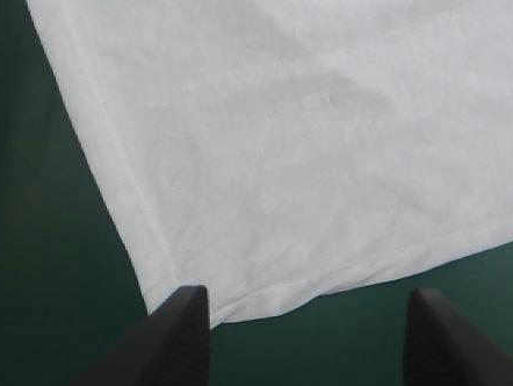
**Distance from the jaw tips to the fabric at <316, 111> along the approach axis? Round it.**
15cm

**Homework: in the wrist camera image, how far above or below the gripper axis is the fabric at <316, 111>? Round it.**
1cm up

